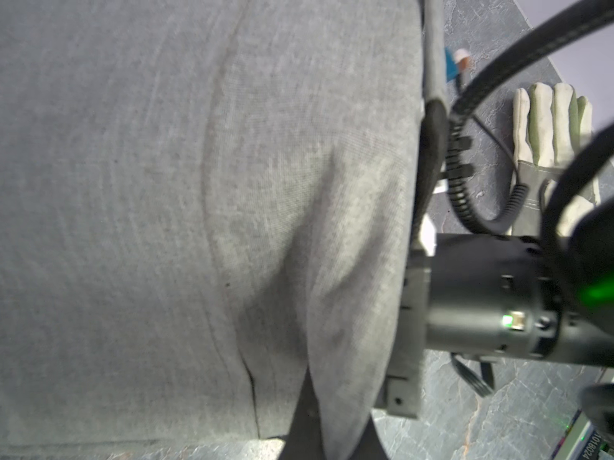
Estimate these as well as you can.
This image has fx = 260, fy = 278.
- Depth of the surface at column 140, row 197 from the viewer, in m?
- Close to 0.082 meters.
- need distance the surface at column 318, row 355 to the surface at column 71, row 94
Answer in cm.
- I'd say 10.7 centimeters.
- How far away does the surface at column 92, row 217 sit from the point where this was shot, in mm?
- Approximately 82 millimeters.
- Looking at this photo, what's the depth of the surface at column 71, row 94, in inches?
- 3.3 inches from the camera.
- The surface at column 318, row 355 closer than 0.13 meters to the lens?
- Yes
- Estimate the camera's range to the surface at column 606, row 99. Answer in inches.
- About 11.6 inches.
